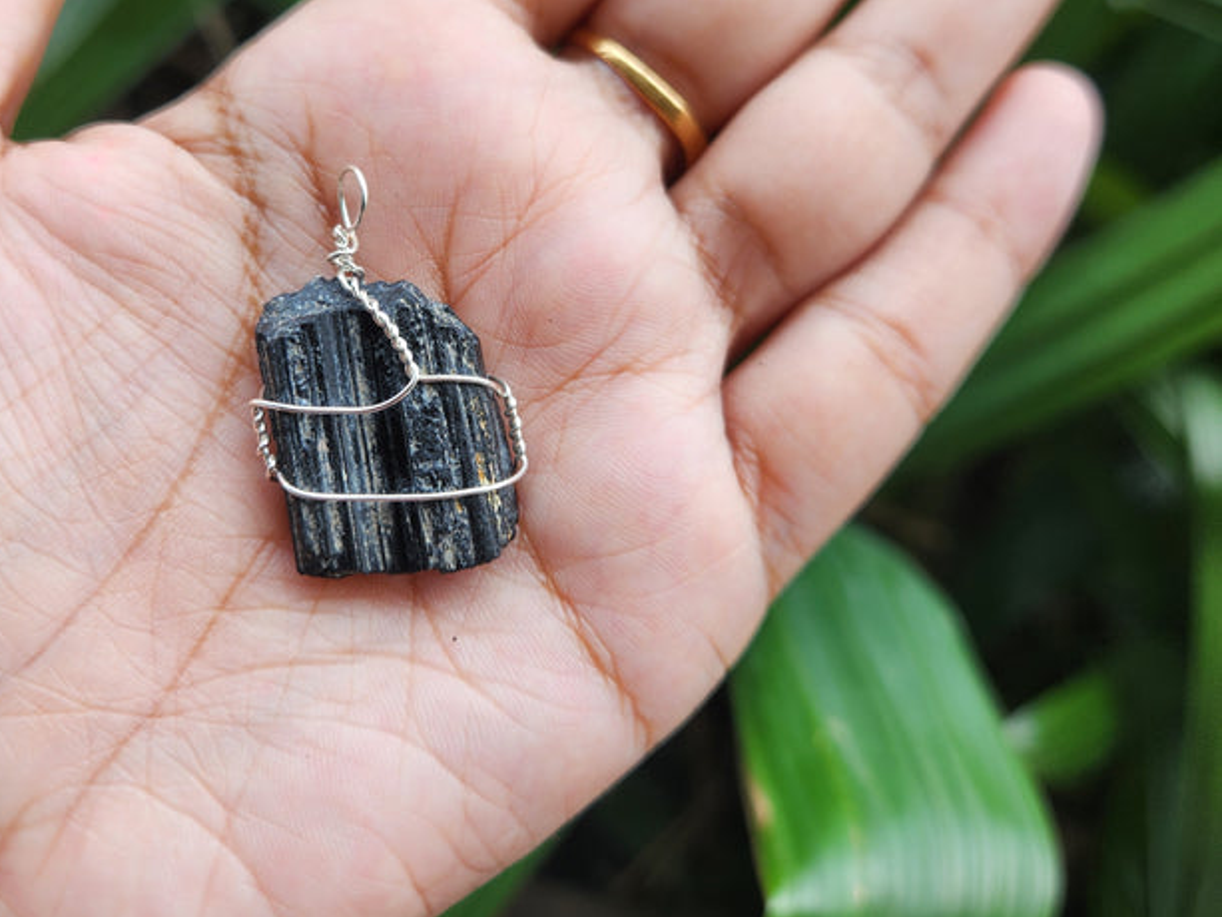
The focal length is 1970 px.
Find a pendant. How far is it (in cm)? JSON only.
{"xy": [385, 421], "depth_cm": 20.7}
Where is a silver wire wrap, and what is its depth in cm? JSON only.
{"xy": [409, 365], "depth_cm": 20.3}
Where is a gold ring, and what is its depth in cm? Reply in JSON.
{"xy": [648, 90], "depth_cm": 22.9}
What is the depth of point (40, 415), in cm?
19.7
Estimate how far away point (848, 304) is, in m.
0.22
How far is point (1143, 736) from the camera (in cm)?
24.8
